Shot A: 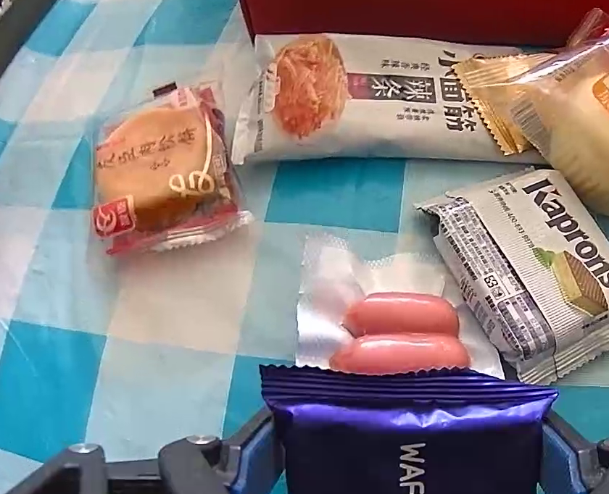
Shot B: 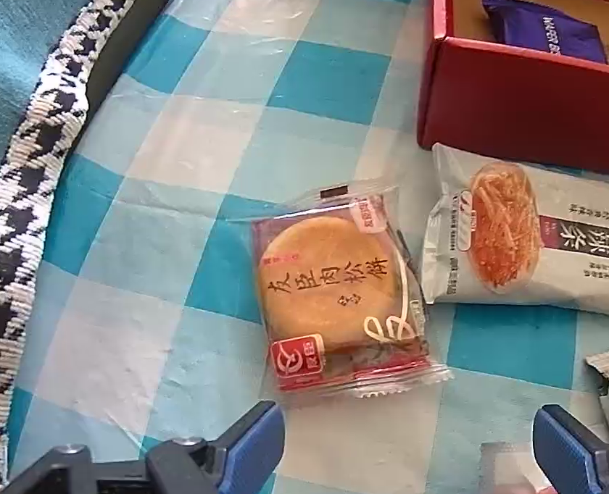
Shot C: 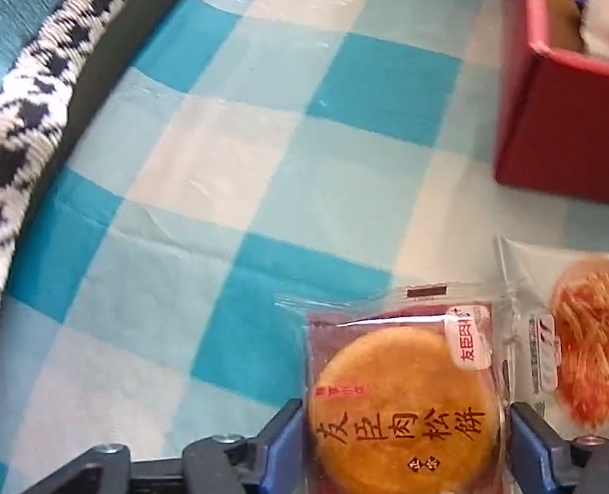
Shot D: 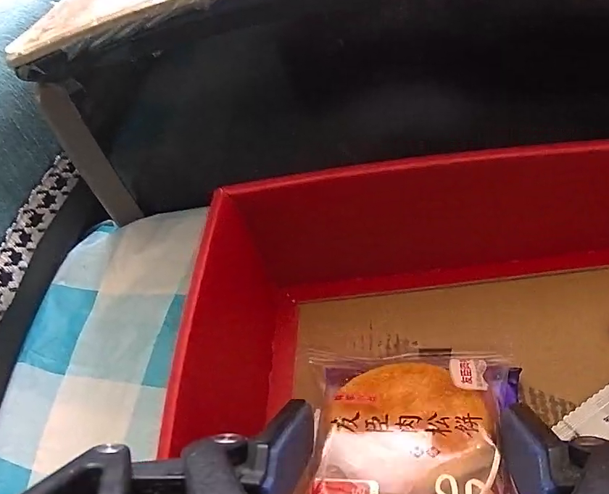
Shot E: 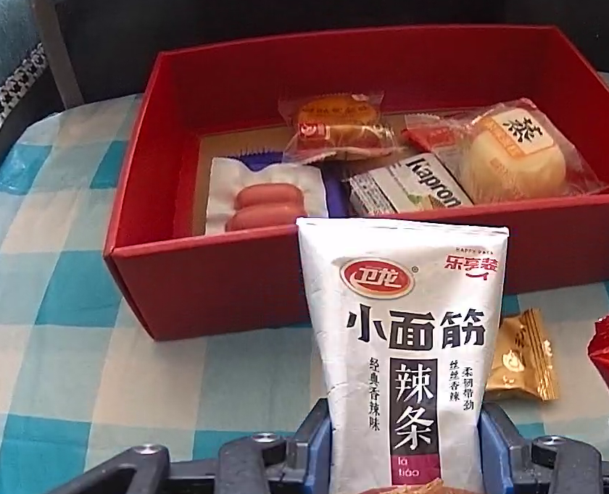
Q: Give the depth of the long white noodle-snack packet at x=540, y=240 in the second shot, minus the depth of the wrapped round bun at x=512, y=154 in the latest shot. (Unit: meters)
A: -0.063
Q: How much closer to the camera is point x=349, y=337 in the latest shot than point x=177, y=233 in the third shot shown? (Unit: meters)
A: 0.050
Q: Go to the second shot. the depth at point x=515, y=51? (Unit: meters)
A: 0.189
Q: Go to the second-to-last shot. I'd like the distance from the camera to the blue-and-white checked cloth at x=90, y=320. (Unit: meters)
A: 0.288
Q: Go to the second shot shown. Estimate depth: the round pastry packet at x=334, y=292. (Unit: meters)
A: 0.194
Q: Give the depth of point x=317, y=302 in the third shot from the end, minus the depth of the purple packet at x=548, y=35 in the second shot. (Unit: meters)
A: -0.093
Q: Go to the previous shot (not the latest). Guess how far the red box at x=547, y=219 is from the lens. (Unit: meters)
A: 0.210
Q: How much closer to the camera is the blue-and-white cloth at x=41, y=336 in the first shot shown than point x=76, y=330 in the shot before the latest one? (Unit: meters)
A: 0.079
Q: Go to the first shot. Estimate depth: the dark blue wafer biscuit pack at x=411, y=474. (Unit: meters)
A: 0.116
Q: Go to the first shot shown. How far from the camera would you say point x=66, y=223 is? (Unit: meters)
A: 0.233
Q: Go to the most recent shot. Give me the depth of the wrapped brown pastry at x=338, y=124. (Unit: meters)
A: 0.317
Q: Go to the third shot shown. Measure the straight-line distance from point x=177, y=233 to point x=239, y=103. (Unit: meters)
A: 0.062
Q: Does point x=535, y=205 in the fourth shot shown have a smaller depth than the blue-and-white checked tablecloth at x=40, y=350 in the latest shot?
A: yep
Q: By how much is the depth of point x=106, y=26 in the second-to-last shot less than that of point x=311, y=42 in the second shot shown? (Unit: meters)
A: 0.073
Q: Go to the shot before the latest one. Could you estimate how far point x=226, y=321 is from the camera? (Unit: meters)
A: 0.202
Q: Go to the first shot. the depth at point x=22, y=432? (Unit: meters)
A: 0.188
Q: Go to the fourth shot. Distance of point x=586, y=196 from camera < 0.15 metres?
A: nope
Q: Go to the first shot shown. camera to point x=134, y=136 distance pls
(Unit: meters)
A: 0.221
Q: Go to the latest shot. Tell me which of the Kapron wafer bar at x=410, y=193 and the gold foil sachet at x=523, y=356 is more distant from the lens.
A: Kapron wafer bar
